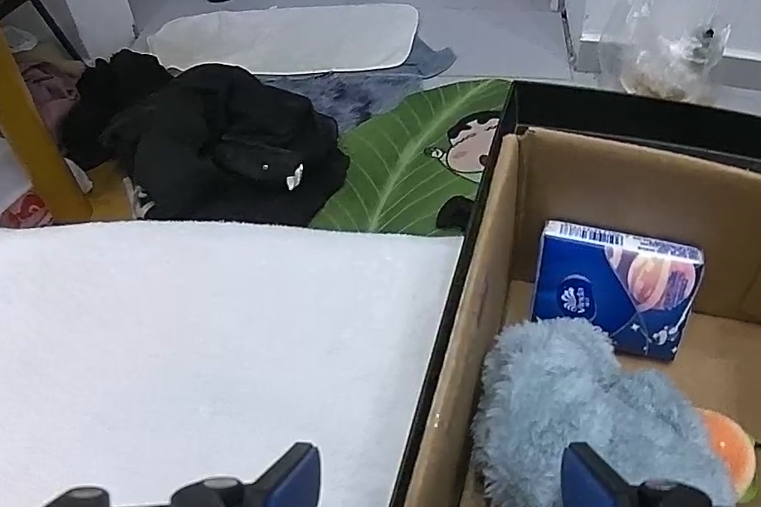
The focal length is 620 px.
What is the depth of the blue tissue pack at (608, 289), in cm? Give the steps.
Physical span ~ 7.0 cm
Edge pixels: (535, 274), (691, 306)
Span in pixels = sqrt((691 - 535)**2 + (306 - 274)**2) = 159 px
Depth = focal length * physical span / span in pixels = 620 * 7.0 / 159 = 27.3 cm
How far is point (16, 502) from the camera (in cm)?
25.2
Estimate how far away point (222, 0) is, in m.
1.463
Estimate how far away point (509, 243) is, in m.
0.257
